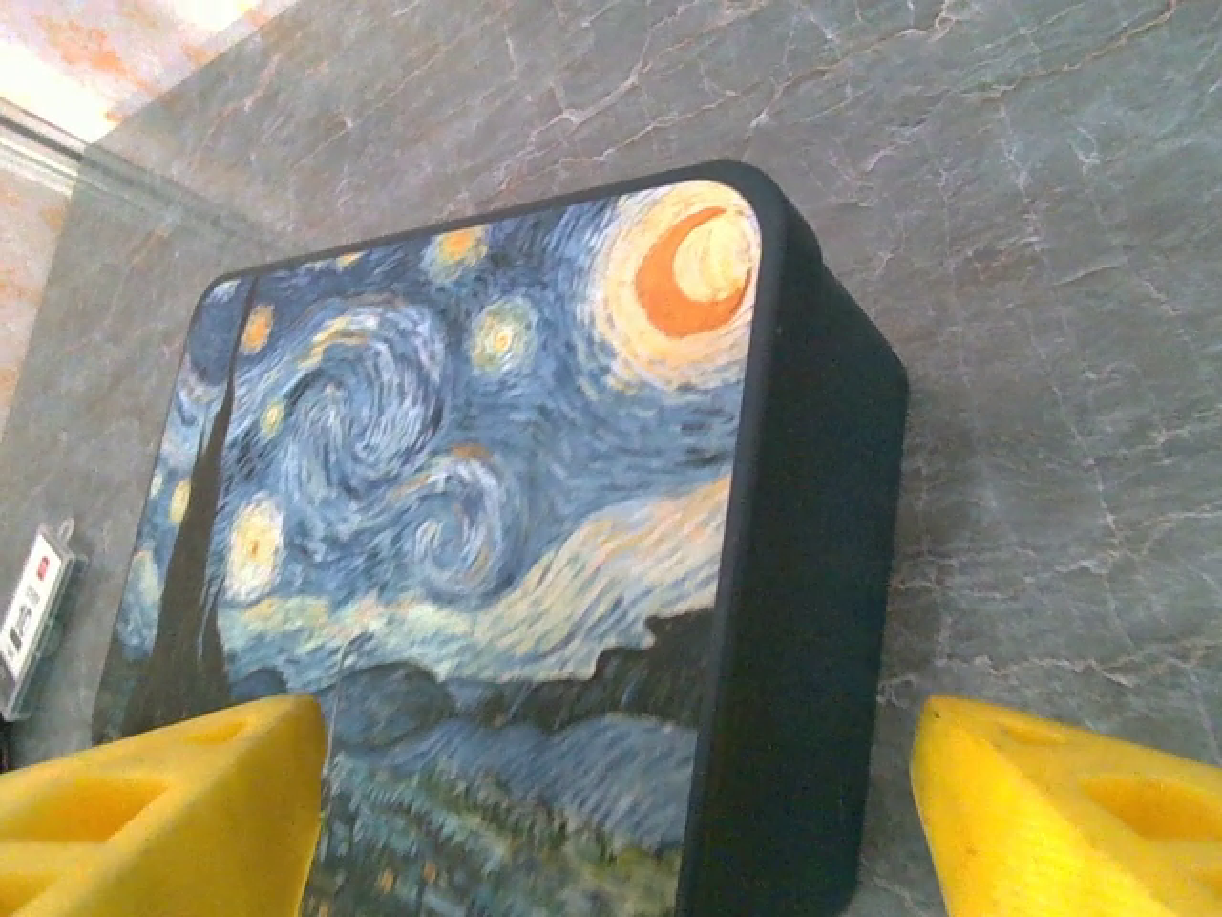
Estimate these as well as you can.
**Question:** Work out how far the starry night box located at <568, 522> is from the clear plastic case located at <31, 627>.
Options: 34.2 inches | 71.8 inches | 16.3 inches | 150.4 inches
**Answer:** 16.3 inches

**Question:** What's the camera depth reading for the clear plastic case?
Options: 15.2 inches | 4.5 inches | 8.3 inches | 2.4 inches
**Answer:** 15.2 inches

